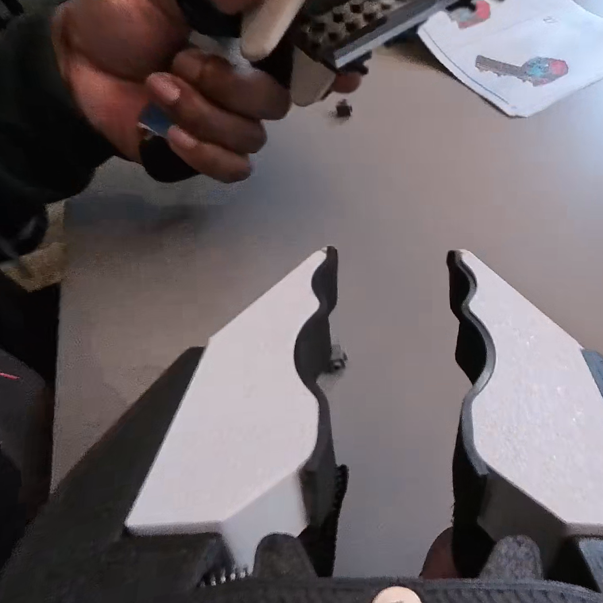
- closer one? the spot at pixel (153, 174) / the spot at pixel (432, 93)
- That would be the spot at pixel (153, 174).
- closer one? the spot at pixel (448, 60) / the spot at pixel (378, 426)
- That would be the spot at pixel (378, 426).
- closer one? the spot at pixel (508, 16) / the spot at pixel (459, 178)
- That would be the spot at pixel (459, 178).
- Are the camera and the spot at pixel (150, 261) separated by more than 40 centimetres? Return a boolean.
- false
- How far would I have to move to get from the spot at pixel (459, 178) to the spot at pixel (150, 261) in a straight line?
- Best guess: 18.8 centimetres.
